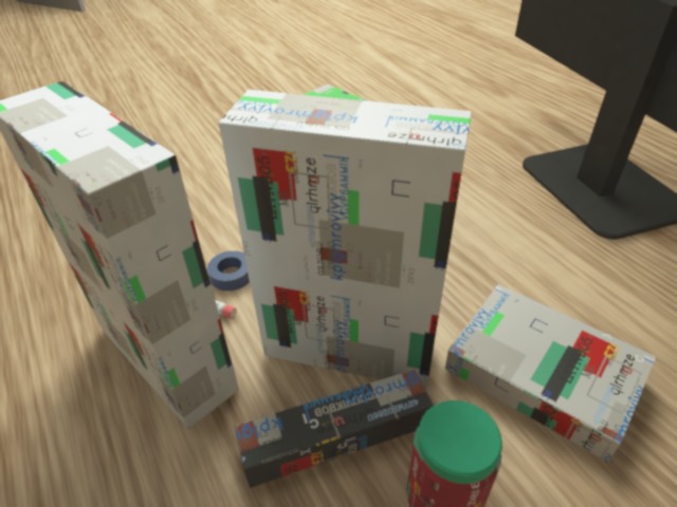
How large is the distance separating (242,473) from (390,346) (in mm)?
184

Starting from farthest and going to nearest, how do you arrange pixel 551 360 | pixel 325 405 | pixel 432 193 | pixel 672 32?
pixel 672 32
pixel 551 360
pixel 325 405
pixel 432 193

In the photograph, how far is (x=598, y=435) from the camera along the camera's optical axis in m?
0.473

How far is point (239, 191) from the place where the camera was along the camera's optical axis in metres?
0.431

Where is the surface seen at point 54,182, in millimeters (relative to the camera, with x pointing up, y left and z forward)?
(53, 210, 383)

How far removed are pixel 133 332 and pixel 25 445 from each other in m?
0.180

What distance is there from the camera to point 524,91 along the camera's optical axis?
3.508 ft

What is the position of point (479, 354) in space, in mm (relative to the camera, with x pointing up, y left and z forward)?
(-105, -147, 536)

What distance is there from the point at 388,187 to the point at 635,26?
486 millimetres

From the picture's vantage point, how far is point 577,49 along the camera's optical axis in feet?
2.583

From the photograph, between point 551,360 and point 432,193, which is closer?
point 432,193

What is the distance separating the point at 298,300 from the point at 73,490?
270 millimetres

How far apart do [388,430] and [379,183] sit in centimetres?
24.5

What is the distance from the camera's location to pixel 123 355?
590 millimetres

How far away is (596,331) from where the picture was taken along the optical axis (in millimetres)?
555

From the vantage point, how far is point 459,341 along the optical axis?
549 millimetres

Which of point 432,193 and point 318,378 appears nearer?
point 432,193

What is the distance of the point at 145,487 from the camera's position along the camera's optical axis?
477 millimetres

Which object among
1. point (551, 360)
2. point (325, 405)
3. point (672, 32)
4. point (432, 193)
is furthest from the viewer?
point (672, 32)

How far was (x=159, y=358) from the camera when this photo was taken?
0.441 meters

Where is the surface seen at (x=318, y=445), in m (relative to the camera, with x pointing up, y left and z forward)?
(-0.173, 0.018, 0.465)

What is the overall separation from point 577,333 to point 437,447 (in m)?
0.257
